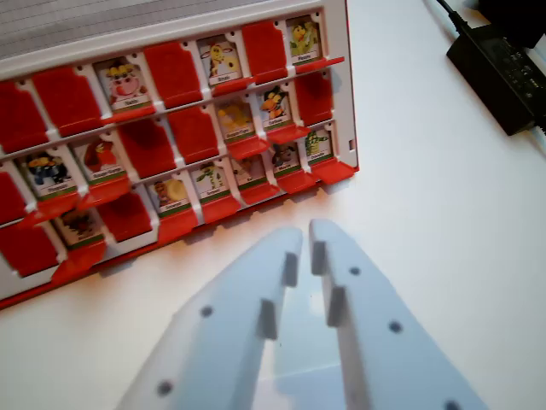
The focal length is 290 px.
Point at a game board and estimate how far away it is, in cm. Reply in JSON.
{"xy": [337, 102], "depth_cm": 23.1}
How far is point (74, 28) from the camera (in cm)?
16.5
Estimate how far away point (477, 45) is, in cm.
30.3
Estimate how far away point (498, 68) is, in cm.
29.4
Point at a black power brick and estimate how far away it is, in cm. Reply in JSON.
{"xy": [503, 64], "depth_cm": 29.7}
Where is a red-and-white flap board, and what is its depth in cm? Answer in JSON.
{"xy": [183, 128], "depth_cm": 20.0}
